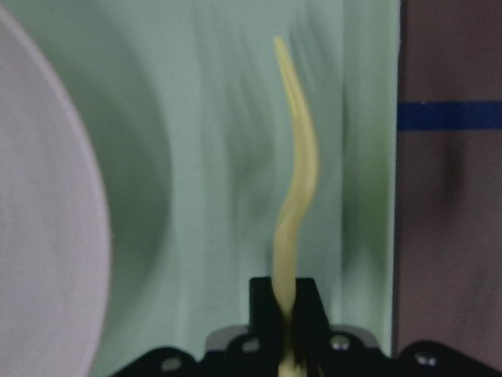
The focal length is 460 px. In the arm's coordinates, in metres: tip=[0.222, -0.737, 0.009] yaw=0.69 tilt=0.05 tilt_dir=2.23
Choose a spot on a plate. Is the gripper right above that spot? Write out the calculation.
Plate: pixel (21, 220)
Spot straight below the gripper: (282, 307)
Offset right in the image ≈ -0.090 m
Offset up in the image ≈ 0.034 m
Image right, in the arm's axes = (cos(yaw), sin(yaw)) = (cos(0.69), sin(0.69)) = (0.771, 0.637)
Image up, in the arm's axes = (-sin(yaw), cos(yaw)) = (-0.637, 0.771)
Move = offset right * image right + offset up * image up = -0.090 * (0.771, 0.637) + 0.034 * (-0.637, 0.771) = (-0.091, -0.031) m
Goal = tip + move = (0.222, -0.737) + (-0.091, -0.031) = (0.131, -0.768) m
Distance to move = sqrt((-0.091)^2 + (-0.031)^2) = 0.096 m
Lined up (within 0.02 m)? 0.096 >= 0.02, so no
